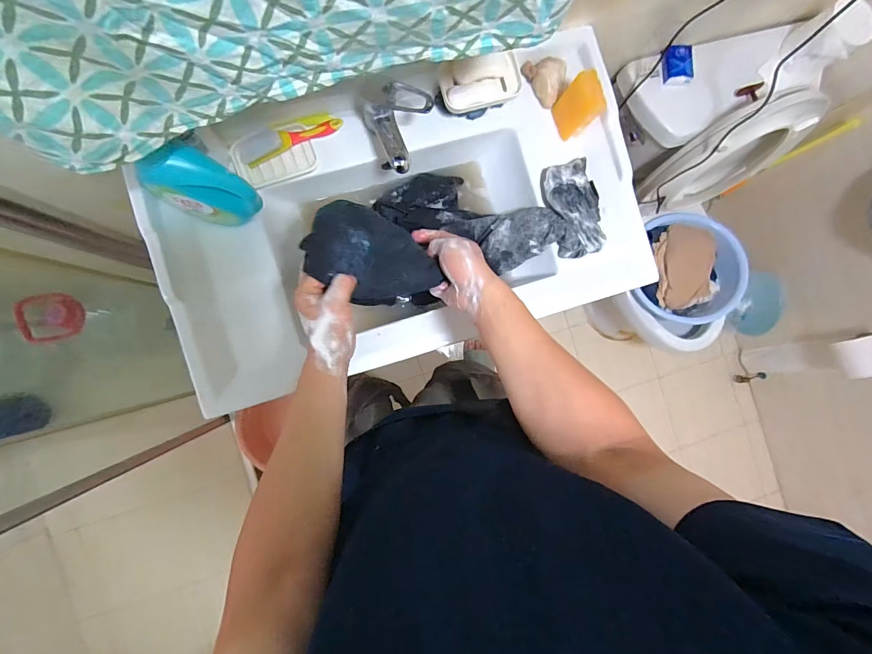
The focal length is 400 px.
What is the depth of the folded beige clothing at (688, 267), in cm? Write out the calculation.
Opposite edges: (679, 224), (679, 311)
Physical size across the line of sight ≈ 25.9 cm
Size in pixels = 311 - 224 = 87 px
Depth = focal length * physical size / size in pixels = 400 * 25.9 / 87 = 119.1 cm
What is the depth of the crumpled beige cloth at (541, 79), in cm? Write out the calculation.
Opposite edges: (546, 56), (546, 109)
Physical size across the line of sight ≈ 9.3 cm
Size in pixels = 109 - 56 = 53 px
Depth = focal length * physical size / size in pixels = 400 * 9.3 / 53 = 70.2 cm
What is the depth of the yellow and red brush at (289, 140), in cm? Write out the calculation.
Opposite edges: (241, 160), (339, 118)
Physical size across the line of sight ≈ 17.7 cm
Size in pixels = sqrt((339 - 241)^2 + (160 - 118)^2) = 107 px
Depth = focal length * physical size / size in pixels = 400 * 17.7 / 107 = 66.2 cm
